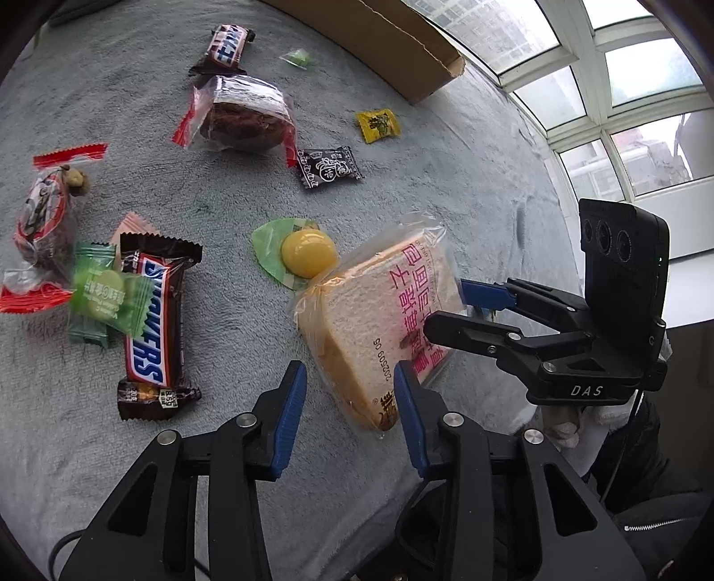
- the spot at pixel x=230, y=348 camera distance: 0.122 m
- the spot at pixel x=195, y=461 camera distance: 0.060 m
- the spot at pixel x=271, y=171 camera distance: 0.147 m
